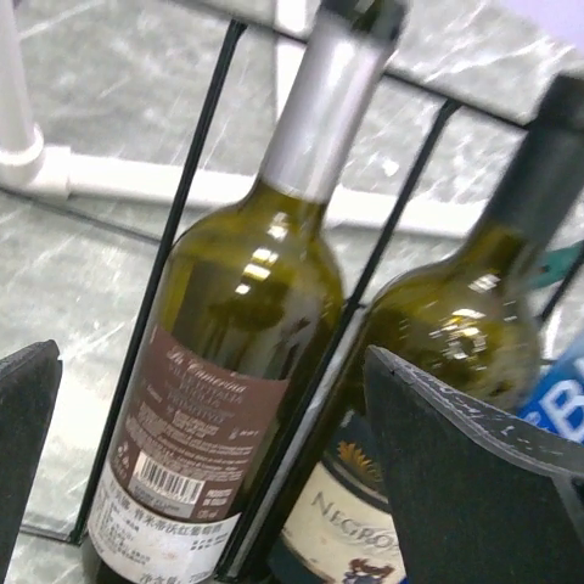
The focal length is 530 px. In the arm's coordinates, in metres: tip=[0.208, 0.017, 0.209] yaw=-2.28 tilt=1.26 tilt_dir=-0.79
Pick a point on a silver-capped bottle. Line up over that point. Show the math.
Silver-capped bottle: pixel (241, 316)
Spot straight below the gripper: (182, 388)
Error right in the picture ≈ 0.016 m
Error up in the picture ≈ 0.021 m
Picture right, in the arm's axes = (cos(yaw), sin(yaw)) = (cos(-2.28), sin(-2.28)) = (-0.651, -0.759)
Picture up, in the arm's axes = (-sin(yaw), cos(yaw)) = (0.759, -0.651)
Move = error right × picture right + error up × picture up = 0.016 × (-0.651, -0.759) + 0.021 × (0.759, -0.651) = (0.006, -0.026) m
Goal = tip + move = (0.208, 0.017) + (0.006, -0.026) = (0.214, -0.009) m
Distance to move = √(0.006² + (-0.026)²) = 0.027 m
Lined up before moving (within 0.02 m)? 0.027 ≥ 0.02, so no
